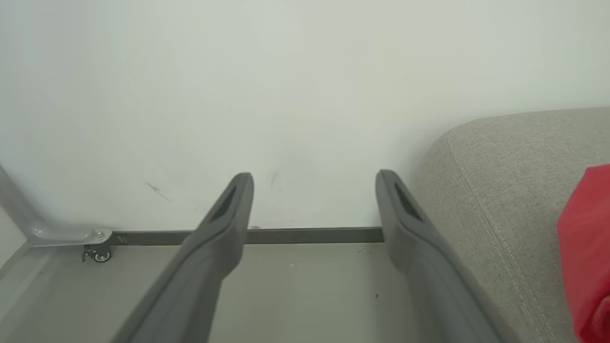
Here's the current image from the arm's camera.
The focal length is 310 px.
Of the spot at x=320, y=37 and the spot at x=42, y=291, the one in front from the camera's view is the spot at x=320, y=37.
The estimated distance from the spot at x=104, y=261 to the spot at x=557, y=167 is 854 mm.
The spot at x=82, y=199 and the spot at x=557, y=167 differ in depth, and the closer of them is the spot at x=557, y=167.
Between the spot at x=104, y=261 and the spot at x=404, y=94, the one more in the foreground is the spot at x=404, y=94.
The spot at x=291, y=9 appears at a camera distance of 404 mm.
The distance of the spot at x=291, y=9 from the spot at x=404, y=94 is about 201 mm.
